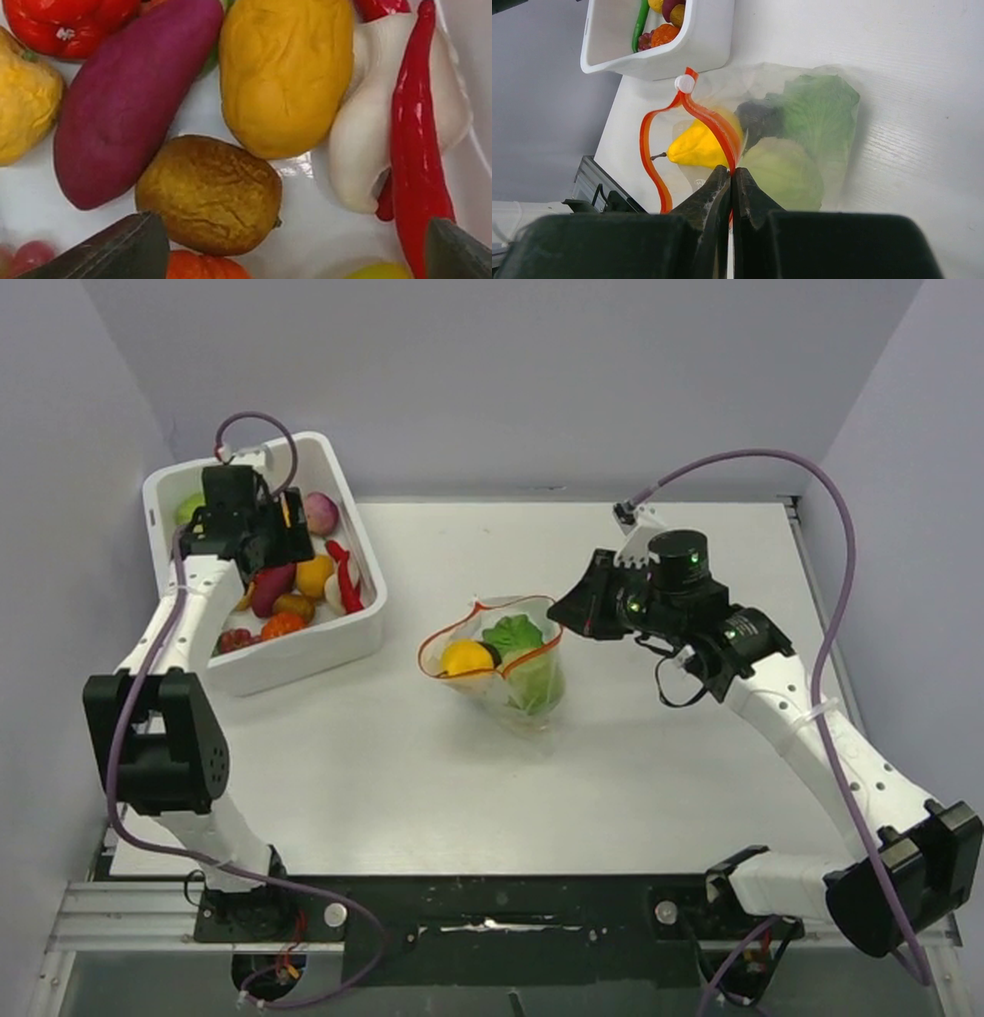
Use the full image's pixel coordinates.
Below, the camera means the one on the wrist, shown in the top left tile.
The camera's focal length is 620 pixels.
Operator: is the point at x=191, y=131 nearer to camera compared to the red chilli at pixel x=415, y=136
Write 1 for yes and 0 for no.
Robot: 0
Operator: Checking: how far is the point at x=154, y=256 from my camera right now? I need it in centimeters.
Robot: Approx. 14.3cm
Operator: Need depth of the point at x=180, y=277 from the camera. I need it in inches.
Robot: Approx. 10.2in
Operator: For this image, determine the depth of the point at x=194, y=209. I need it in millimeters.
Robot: Approx. 278mm
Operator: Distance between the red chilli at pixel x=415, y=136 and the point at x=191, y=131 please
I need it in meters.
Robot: Approx. 0.114m
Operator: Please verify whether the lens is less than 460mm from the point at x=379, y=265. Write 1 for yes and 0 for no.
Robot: 1
